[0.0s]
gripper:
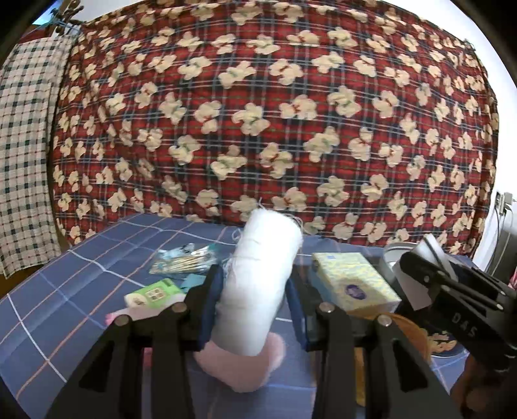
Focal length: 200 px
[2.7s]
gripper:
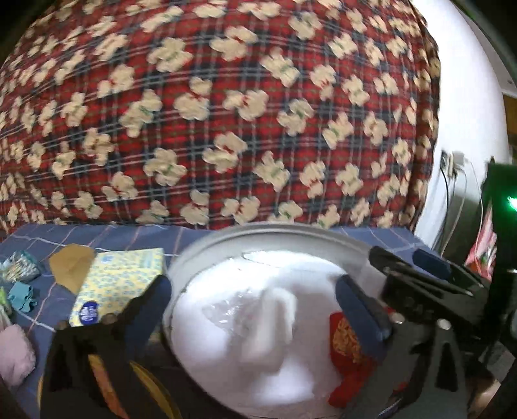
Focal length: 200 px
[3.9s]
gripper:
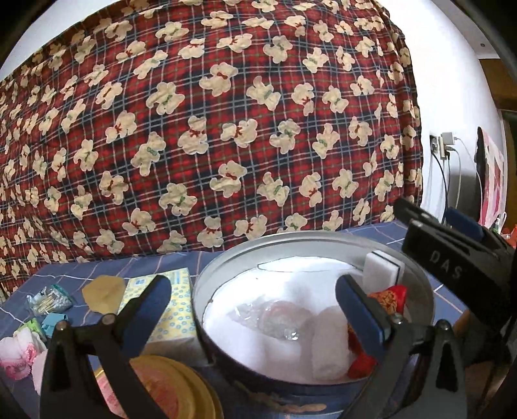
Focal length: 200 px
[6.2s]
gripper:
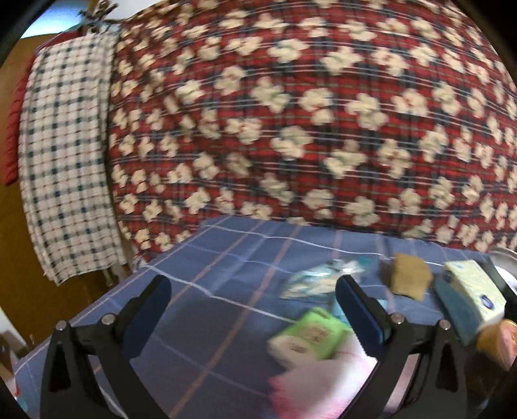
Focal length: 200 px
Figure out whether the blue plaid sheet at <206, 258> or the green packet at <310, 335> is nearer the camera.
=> The green packet.
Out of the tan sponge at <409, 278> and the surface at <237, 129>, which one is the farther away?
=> The surface at <237, 129>.
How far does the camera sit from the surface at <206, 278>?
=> About 10.6 in.
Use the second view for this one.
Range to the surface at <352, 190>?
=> About 16.5 in.
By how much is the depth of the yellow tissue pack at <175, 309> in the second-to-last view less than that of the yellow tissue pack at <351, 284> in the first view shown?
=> 1.7 in.
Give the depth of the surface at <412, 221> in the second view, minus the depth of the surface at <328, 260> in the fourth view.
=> 6.3 in.
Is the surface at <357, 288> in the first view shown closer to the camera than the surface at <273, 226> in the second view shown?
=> Yes.
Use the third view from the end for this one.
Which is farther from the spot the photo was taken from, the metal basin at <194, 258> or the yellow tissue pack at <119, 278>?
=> The metal basin.
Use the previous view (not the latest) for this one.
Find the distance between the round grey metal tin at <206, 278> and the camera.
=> About 9.1 in.
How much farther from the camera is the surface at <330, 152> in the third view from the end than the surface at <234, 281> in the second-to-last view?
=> 3.4 in.
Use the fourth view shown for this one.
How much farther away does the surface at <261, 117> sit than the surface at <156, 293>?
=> About 10.7 in.
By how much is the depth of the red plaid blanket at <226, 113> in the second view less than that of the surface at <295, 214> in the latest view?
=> 5.7 in.
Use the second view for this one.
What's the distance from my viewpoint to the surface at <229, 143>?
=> About 12.8 in.
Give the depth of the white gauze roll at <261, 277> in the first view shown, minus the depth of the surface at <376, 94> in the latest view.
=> -6.4 in.
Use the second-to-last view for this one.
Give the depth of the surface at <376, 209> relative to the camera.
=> About 19.1 in.
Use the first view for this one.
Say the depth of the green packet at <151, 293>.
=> About 8.0 in.
